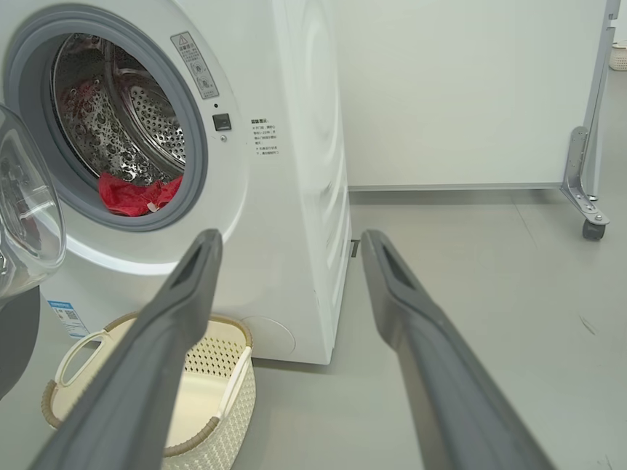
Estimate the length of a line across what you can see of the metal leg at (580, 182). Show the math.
Real size ≈ 24.9 cm
Endpoints: (570, 139), (593, 239)
Size in pixels = √((593 - 570)² + (239 - 139)²) = 103 px
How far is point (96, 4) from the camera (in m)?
0.406
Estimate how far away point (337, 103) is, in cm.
76.0
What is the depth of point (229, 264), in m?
0.543
